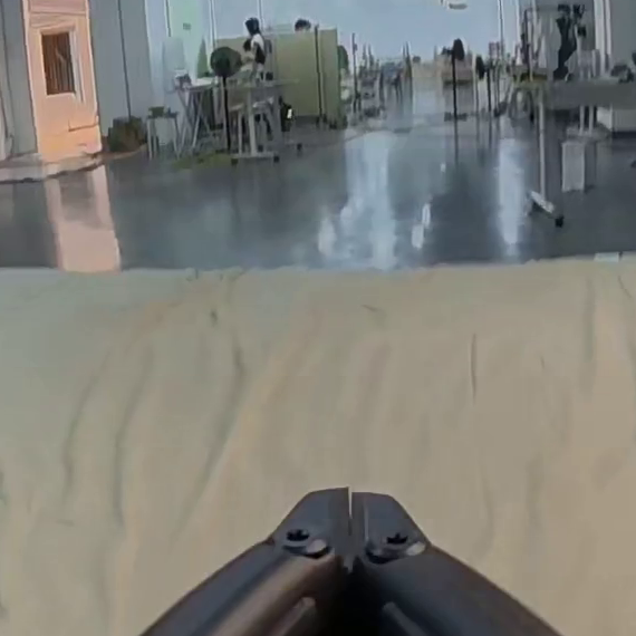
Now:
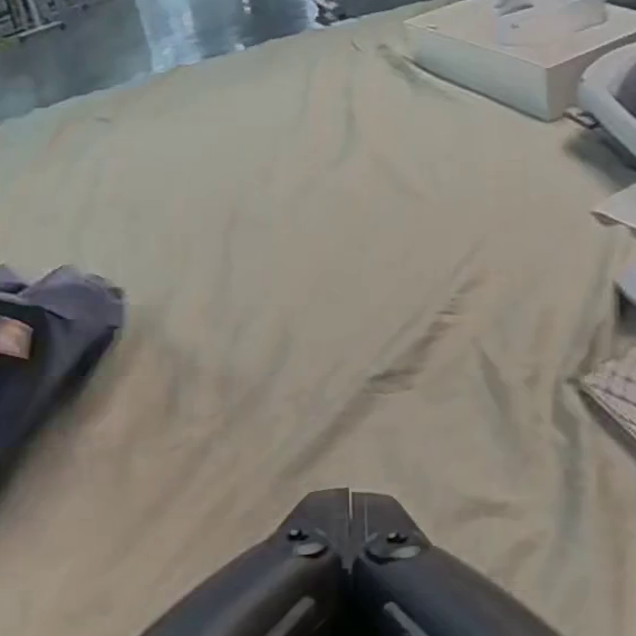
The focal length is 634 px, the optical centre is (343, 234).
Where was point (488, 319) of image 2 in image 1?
out of view
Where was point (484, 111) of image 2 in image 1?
out of view
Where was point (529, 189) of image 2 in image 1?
out of view
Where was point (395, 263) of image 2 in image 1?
out of view
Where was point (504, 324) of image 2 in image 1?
out of view
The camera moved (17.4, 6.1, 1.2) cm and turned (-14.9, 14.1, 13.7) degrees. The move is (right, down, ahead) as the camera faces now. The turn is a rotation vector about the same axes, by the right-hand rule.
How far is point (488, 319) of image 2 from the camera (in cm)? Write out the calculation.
In image 1: out of view, so can't triangulate
Estimated depth ≈ 42.1 cm
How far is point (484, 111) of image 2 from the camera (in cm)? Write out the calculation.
In image 1: out of view, so can't triangulate
Estimated depth ≈ 69.5 cm
